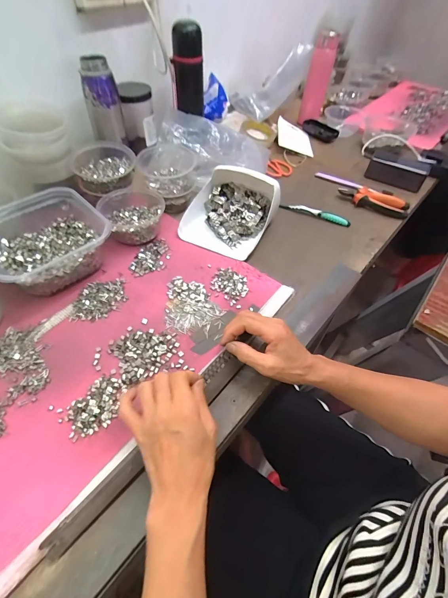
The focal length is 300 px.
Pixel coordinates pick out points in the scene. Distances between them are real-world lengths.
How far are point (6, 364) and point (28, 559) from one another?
0.218 meters

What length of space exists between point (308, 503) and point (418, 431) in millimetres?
233

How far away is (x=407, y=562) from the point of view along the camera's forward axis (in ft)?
0.810

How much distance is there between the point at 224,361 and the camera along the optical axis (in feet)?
1.299

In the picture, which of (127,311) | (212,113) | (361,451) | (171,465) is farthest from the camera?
(212,113)

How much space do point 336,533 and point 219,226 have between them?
0.497 m

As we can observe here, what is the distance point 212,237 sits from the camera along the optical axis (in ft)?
1.843

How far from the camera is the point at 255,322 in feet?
1.205

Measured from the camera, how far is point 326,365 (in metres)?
0.377

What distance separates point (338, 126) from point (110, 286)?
829mm

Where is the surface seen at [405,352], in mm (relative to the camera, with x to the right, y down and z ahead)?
(352, 104, 577)

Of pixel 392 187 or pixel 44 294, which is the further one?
pixel 392 187

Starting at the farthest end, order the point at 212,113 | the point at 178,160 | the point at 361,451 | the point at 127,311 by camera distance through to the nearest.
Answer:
1. the point at 212,113
2. the point at 178,160
3. the point at 361,451
4. the point at 127,311

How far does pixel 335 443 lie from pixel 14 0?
0.914 m

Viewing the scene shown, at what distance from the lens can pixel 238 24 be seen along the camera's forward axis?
0.978 metres

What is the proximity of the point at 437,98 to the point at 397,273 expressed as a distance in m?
0.692

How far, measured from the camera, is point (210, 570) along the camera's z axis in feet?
1.382

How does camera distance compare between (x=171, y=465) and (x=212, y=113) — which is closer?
(x=171, y=465)

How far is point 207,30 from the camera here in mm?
1036

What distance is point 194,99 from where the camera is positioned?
67.8 centimetres

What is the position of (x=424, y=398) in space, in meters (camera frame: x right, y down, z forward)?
(0.244, 0.121, 0.361)

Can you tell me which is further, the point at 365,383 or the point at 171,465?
the point at 365,383

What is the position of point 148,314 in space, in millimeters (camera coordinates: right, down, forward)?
(-114, 24, 446)
